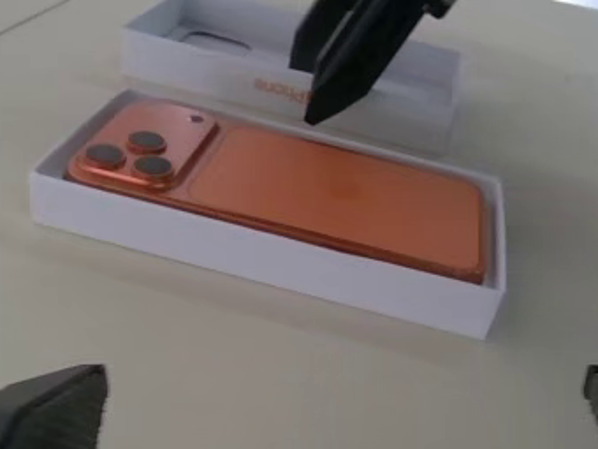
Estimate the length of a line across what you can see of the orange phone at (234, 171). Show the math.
Actual span ≈ 15.8 cm
Edges: (94, 135), (488, 236)
Span in the image = sqrt((488 - 94)^2 + (236 - 135)^2) = 407 px
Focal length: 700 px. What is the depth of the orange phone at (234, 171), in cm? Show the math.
Distance = focal length * actual span / span in the image = 700 * 15.8 / 407 = 27.2 cm
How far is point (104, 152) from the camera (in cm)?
26.0
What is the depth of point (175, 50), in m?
0.368
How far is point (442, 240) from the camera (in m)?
0.258
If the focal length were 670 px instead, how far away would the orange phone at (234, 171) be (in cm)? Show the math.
Distance = focal length * actual span / span in the image = 670 * 15.8 / 407 = 26.0 cm
